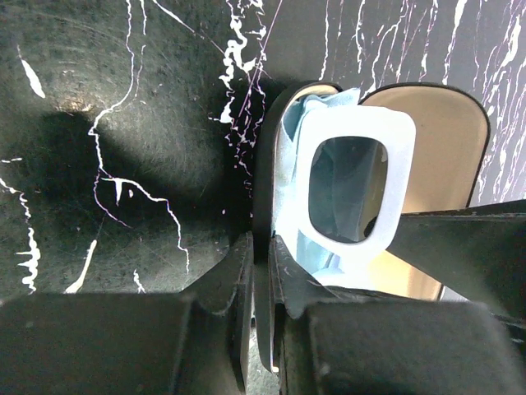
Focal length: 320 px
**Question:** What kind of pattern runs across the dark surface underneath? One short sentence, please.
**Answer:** It has irregular white and purplish veins, like marble.

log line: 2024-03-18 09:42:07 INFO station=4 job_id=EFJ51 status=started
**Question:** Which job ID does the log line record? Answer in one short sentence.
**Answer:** The job ID recorded is EFJ51.

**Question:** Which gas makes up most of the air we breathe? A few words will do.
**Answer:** Nitrogen gas

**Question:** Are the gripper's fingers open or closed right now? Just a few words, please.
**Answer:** Closed on an edge

**Question:** How far are the gripper fingertips from the sunglasses @ (397, 155) in m?
**Answer:** 0.070 m

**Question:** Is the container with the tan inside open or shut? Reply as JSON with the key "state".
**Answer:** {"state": "open"}

**Question:** Determine the axial distance between the fingertips and the blue cloth @ (290, 155). Answer in m.
**Answer:** 0.014 m

